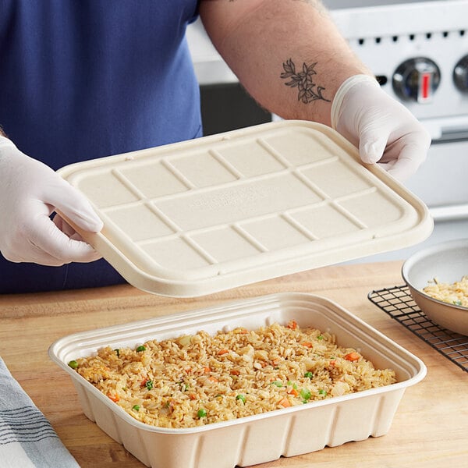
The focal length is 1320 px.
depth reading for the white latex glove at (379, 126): 1.44 meters
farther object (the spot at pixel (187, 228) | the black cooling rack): the black cooling rack
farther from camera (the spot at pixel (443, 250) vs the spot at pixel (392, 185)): the spot at pixel (443, 250)
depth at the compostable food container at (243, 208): 1.31 meters
